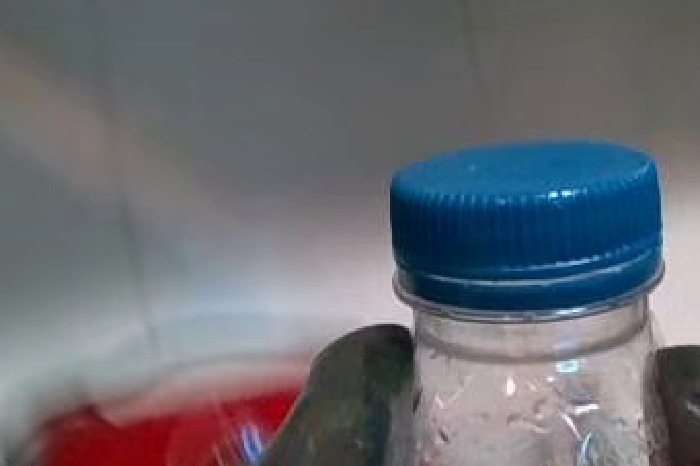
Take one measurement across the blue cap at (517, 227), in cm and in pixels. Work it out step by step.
Physical size ≈ 2.9 cm
Edge pixels: (394, 234), (660, 220)
Apparent size = √((660 - 394)² + (234 - 220)²) = 266 px
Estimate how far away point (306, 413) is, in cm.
8.0
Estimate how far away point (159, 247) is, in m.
0.63
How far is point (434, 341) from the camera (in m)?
0.09
